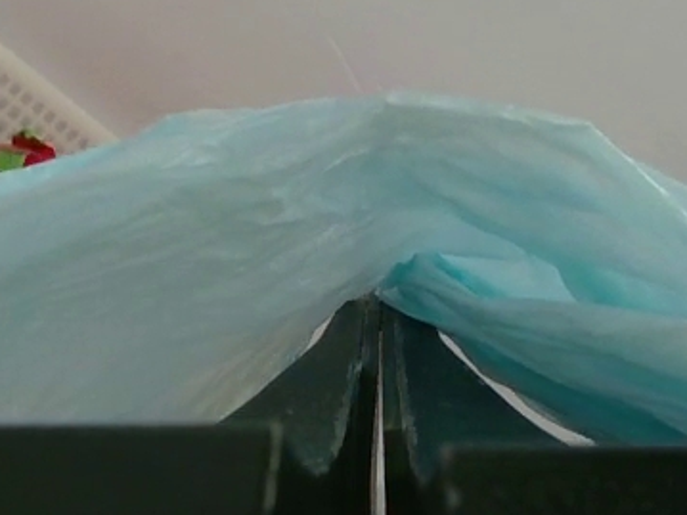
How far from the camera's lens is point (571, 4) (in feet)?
1.787

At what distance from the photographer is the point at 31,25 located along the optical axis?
56.5cm

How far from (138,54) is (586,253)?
1.760 feet

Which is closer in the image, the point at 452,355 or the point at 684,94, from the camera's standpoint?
the point at 452,355

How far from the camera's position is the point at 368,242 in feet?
0.358

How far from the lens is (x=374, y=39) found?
0.564 metres

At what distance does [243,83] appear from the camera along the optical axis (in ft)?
1.902

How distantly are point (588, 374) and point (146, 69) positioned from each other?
543 millimetres

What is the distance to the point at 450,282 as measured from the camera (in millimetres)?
102

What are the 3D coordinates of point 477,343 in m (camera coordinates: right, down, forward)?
(0.018, 0.011, 0.100)

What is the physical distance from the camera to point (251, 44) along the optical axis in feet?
1.869

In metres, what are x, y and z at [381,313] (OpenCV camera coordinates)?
(0.007, 0.009, 0.128)

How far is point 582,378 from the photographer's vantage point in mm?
90

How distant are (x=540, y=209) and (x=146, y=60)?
1.741ft

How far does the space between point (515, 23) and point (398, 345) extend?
1.630 ft

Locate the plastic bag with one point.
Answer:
(148, 259)

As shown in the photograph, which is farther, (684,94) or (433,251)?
(684,94)

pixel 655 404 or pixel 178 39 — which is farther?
pixel 178 39
